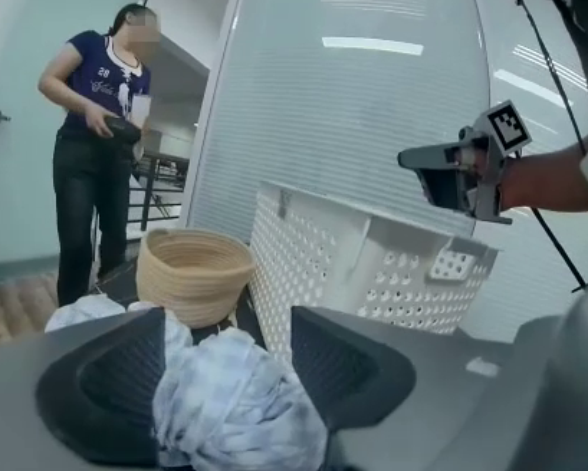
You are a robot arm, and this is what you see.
<question>How far from the camera would you say point 74,76 is (cm)? Tell me briefly.</question>
<answer>41.6 cm, roughly.</answer>
<question>Estimate how far from the lens point 36,223 is. [cm] Tell me briefly.</question>
<answer>Depth: 78.9 cm.</answer>
<question>How far do you reckon point 74,76 is from point 86,68 (cm)? Tell me briefly.</question>
<answer>Roughly 6.8 cm in a straight line.</answer>
<question>Tell me which of point 400,203 and point 260,295 is more distant from the lens. Tell me briefly.</question>
<answer>I think point 400,203.</answer>
<question>Tell me how far it is between point 36,223 and point 400,203. [cm] Tell me briefly.</question>
<answer>I get 203.4 cm.</answer>
<question>depth of point 196,213
[cm] Tell me briefly.</question>
<answer>I'd say 95.0 cm.</answer>
